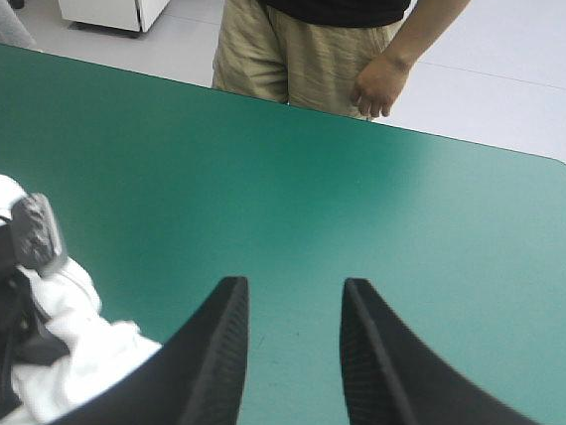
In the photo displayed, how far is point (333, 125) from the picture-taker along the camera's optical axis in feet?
2.50

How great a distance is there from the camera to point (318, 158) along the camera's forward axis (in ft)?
2.32

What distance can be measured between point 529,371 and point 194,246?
382 mm

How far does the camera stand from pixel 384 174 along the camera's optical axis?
0.69 metres

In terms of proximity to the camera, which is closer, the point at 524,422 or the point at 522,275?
the point at 524,422

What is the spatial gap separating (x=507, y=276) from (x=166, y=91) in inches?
22.47

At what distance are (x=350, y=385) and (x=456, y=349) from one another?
45.4 centimetres

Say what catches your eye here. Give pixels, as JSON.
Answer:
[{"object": "T-shirt", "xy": [68, 365]}]

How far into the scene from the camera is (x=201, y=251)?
579mm

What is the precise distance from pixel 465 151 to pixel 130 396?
0.74 meters

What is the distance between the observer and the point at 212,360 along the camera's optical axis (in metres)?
0.08

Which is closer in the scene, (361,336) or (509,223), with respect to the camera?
(361,336)

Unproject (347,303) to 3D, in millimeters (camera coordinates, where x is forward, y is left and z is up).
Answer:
(110, -14, -20)

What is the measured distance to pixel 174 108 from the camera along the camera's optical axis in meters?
0.77

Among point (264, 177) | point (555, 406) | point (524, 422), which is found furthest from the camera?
point (264, 177)

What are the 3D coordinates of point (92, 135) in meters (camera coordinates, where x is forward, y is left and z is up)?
(0.707, 0.273, 0.111)

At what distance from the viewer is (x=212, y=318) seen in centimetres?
9.7

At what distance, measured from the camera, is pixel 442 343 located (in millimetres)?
523
